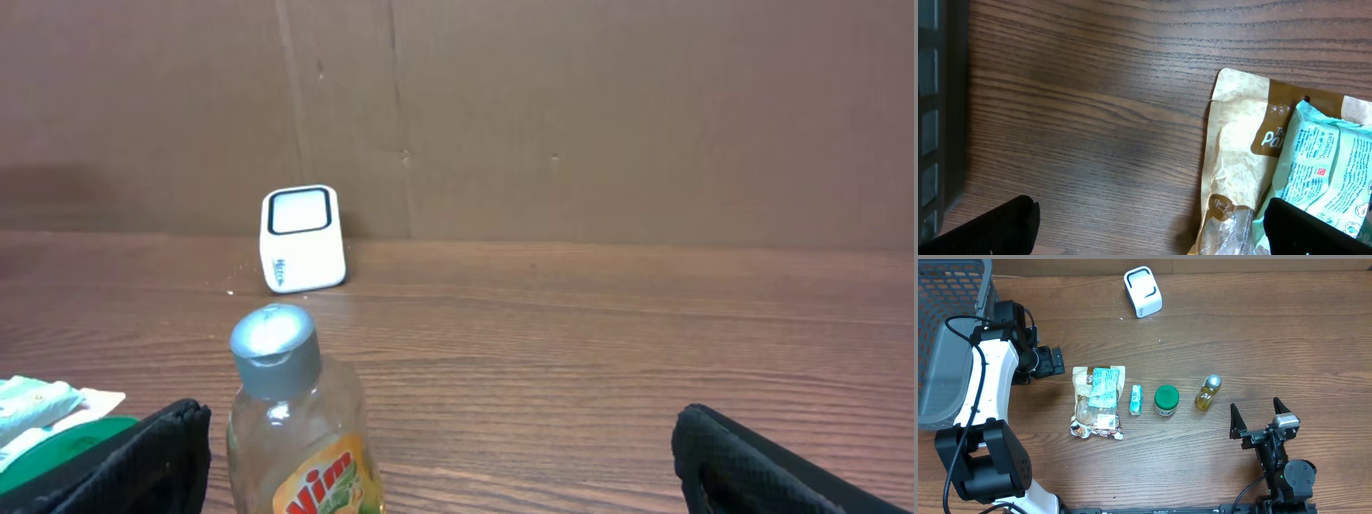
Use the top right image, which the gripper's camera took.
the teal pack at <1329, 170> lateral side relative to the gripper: right
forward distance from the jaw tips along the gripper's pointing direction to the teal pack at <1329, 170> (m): 0.07
